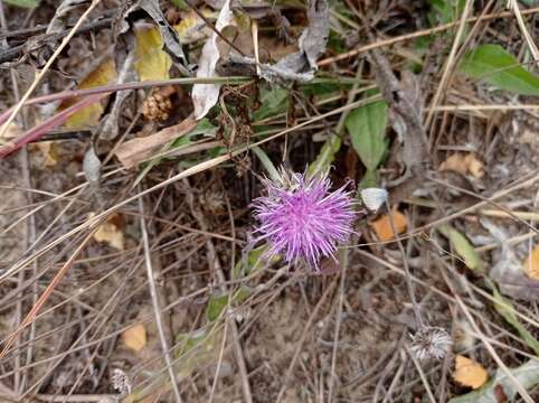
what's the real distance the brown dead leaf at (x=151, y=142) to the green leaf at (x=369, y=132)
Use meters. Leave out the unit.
0.097
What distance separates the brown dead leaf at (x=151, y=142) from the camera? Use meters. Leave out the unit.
0.394
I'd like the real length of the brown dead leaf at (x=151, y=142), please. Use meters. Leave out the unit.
0.035
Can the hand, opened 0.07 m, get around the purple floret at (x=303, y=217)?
yes
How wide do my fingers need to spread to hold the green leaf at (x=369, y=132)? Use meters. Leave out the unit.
0.016
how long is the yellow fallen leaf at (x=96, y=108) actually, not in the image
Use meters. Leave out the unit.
0.035
